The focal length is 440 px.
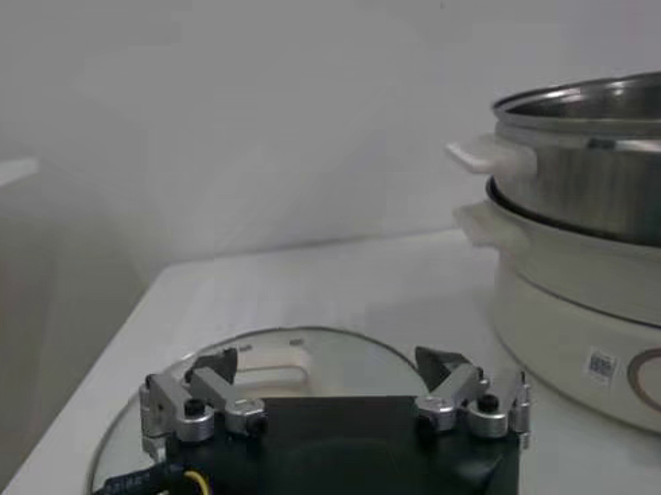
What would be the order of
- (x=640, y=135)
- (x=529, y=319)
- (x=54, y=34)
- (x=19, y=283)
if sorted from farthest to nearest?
(x=19, y=283) → (x=54, y=34) → (x=529, y=319) → (x=640, y=135)

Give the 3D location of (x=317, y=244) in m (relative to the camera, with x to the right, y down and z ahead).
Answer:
(-0.023, -0.005, 0.728)

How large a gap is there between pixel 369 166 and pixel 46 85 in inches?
19.39

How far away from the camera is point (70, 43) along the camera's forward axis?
602 mm

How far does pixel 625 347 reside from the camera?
0.987 ft

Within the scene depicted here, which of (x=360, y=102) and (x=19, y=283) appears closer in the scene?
(x=360, y=102)

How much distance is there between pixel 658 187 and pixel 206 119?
1.846 ft

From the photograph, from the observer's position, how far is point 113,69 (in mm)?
618

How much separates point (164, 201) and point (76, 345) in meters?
0.334

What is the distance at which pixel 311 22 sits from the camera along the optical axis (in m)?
0.612

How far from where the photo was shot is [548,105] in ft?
1.437

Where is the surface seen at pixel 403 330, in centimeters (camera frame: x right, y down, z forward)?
(7.7, 8.8, 47.7)

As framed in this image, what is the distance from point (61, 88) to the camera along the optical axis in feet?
2.040

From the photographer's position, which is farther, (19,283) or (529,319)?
(19,283)

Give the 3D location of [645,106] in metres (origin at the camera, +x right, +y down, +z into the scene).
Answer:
(0.307, -0.137, 0.447)

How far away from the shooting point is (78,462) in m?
0.347

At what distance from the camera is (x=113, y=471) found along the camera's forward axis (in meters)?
0.333

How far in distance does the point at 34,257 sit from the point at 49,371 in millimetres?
235

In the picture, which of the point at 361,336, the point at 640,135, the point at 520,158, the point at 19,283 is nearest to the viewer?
the point at 640,135

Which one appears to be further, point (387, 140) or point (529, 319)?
point (387, 140)

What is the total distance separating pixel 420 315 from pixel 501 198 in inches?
6.98

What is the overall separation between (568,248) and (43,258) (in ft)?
2.503

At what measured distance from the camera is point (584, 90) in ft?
1.457
